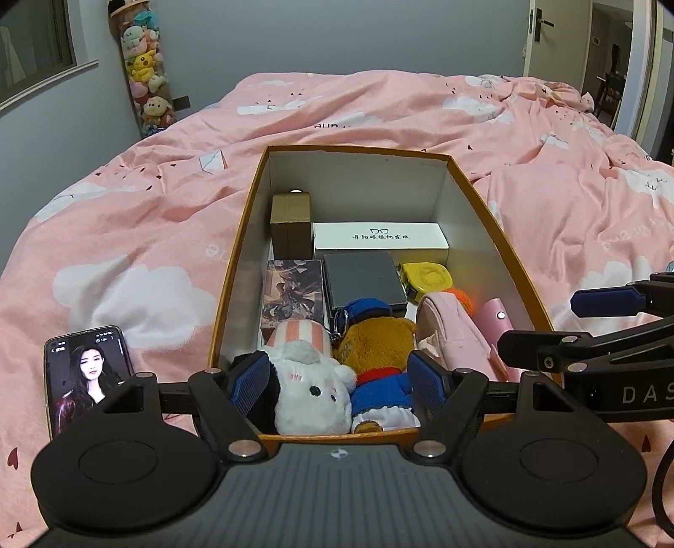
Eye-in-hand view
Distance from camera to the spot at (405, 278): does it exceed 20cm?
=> Yes.
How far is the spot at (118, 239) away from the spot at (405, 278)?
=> Roughly 31.6cm in a straight line.
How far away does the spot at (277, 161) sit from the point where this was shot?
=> Around 32.7cm.
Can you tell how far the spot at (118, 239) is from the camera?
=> The spot at (118, 239) sits about 27.1cm away.
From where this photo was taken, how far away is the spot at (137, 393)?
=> Approximately 7.7cm.
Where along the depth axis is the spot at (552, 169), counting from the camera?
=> Close to 41.2cm.
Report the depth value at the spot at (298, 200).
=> That's 34.0cm.
